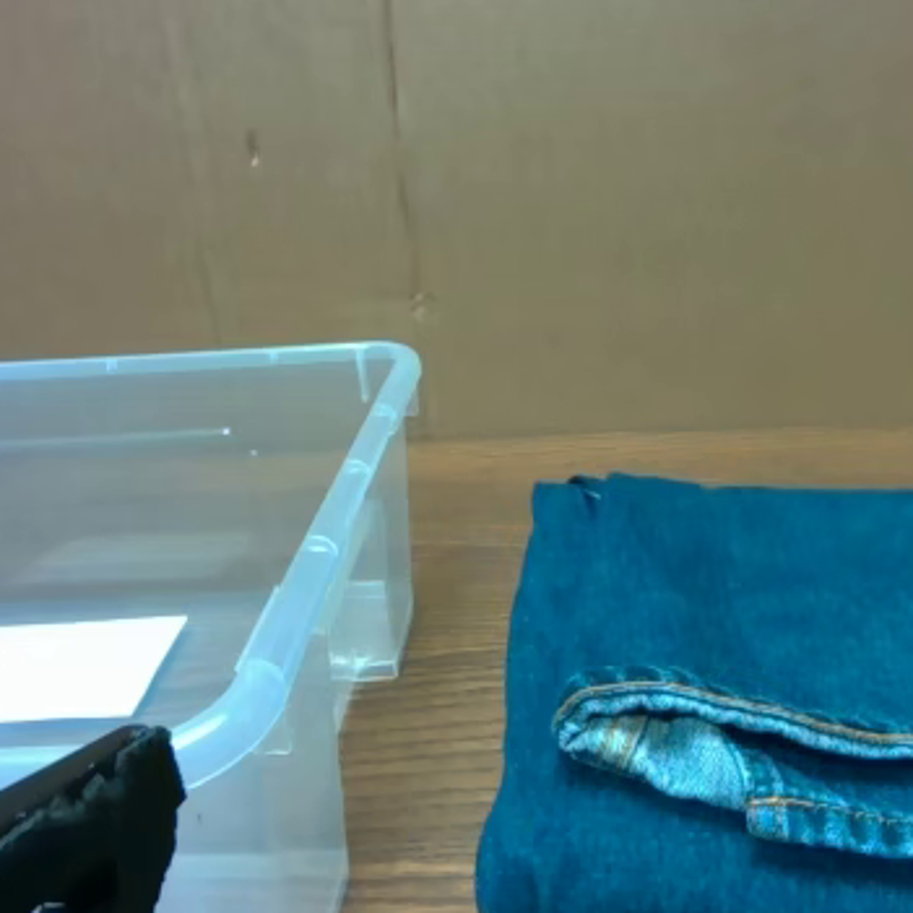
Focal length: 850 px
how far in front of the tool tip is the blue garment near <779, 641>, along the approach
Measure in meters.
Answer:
0.20 m or so.
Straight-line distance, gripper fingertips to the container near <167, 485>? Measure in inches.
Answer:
Around 16 in, I'd say.
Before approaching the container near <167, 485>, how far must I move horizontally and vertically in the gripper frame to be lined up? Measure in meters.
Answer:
Go 0.21 m left and 0.12 m down.
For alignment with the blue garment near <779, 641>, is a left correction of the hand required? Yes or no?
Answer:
no
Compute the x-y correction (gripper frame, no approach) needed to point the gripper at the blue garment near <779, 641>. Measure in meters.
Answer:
Go 0.08 m right and 0.13 m down.
